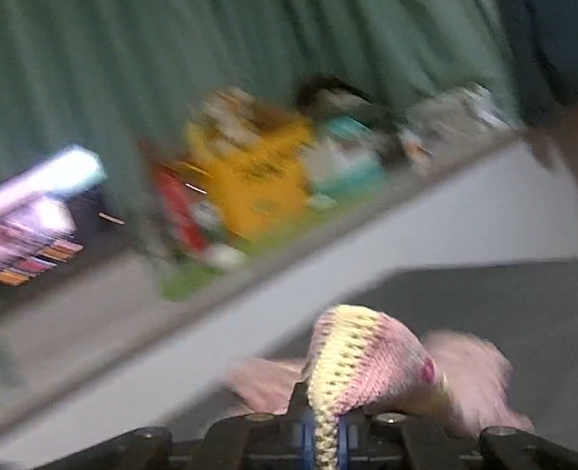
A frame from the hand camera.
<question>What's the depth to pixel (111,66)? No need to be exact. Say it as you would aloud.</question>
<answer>one hundred forty-nine centimetres</answer>
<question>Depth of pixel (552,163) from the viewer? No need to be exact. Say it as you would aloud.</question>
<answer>one hundred fifty-two centimetres</answer>
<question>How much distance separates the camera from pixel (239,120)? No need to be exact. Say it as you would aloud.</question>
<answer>one hundred thirty-seven centimetres</answer>
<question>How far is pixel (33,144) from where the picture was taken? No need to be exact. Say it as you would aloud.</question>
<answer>one hundred thirty-four centimetres</answer>
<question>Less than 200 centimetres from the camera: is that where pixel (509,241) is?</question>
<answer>yes</answer>
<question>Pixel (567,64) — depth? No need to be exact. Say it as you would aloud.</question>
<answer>one hundred twenty-one centimetres</answer>
